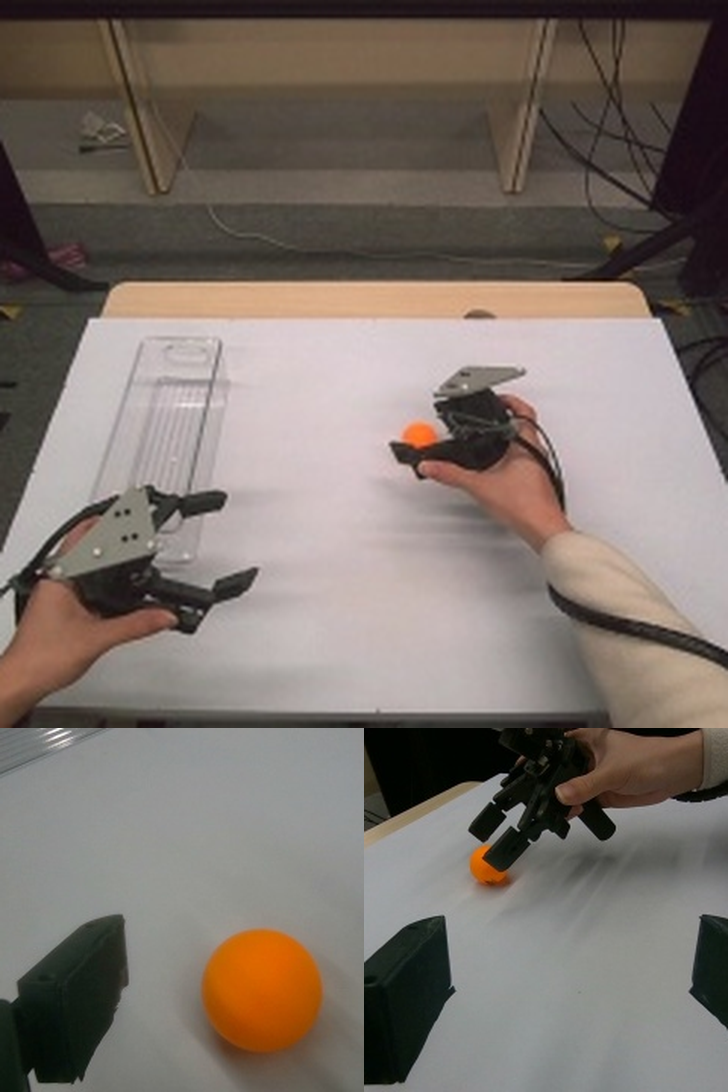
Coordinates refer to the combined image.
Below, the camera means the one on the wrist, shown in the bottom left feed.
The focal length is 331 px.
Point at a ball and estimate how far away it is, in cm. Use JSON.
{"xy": [263, 988], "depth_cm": 10.0}
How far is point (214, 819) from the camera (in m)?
0.197
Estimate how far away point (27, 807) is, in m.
0.212
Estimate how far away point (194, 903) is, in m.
0.164
